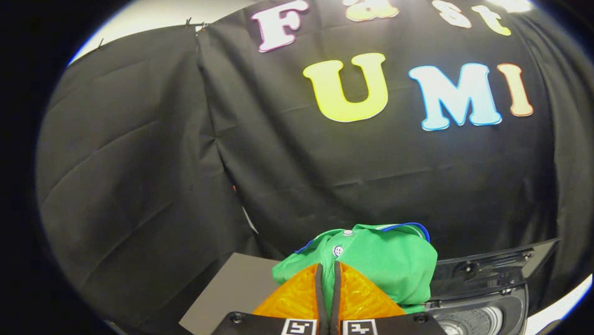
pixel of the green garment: [381, 256]
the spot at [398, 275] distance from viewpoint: 11 cm
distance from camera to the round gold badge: not in the image
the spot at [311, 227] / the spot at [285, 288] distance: 91 cm
